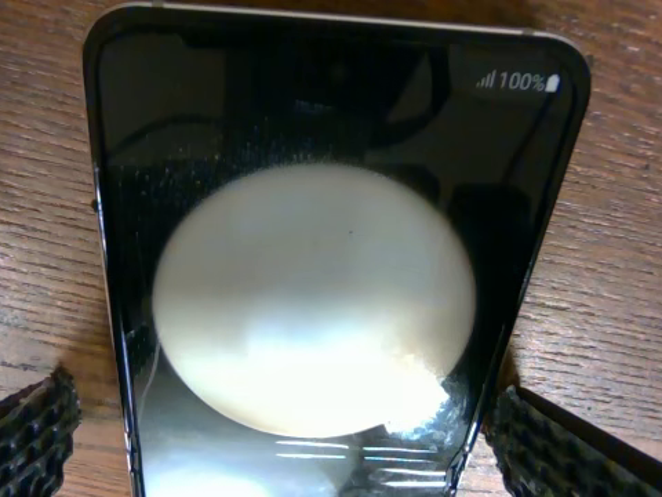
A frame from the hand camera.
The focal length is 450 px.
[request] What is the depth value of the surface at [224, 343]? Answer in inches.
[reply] 3.3
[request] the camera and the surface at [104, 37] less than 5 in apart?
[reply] yes
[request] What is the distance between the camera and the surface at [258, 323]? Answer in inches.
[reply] 3.2
